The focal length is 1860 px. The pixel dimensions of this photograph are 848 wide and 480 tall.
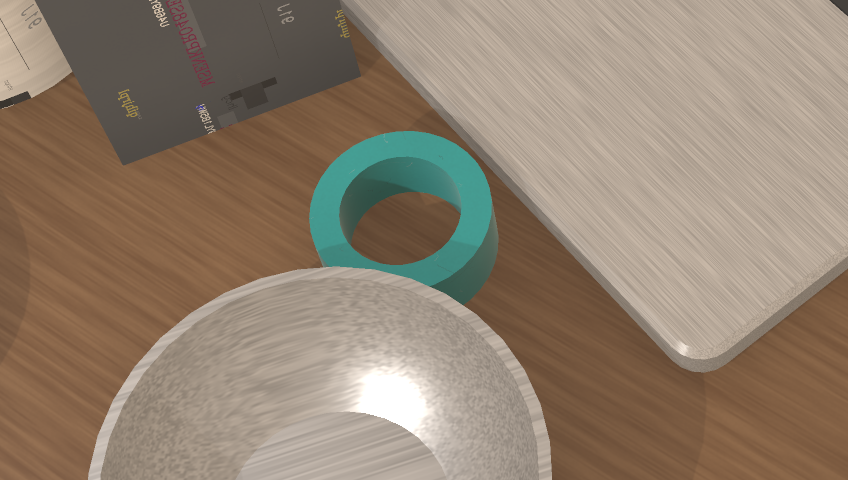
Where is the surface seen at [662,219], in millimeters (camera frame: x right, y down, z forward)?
(61, -5, 480)

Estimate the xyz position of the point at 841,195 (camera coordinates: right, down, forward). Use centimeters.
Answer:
(10.7, -1.1, 47.6)

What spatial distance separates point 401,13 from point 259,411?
0.400 ft

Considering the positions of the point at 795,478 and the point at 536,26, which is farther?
the point at 536,26

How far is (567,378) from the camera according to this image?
0.47m

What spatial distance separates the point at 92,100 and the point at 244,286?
0.236 ft

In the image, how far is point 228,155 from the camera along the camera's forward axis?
52.0 cm

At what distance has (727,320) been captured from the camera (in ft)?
1.52

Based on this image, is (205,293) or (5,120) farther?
(5,120)

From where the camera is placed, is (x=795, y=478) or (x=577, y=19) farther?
(x=577, y=19)

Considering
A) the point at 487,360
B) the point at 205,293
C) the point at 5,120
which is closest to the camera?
the point at 487,360

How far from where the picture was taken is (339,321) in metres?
0.47

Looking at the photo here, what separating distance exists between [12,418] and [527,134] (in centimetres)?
15.5

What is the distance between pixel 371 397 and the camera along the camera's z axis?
1.551 feet

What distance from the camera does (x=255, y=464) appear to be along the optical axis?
0.47 meters

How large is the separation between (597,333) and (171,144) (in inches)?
5.21

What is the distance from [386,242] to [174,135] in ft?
0.23

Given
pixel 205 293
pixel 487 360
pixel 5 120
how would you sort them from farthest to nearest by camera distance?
pixel 5 120, pixel 205 293, pixel 487 360

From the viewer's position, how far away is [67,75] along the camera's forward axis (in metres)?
0.54

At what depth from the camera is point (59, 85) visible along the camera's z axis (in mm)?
538

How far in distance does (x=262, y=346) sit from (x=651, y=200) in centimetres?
10.7

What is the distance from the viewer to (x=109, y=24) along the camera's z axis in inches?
18.44

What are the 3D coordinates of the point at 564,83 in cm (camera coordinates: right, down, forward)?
(3.8, -4.2, 50.3)
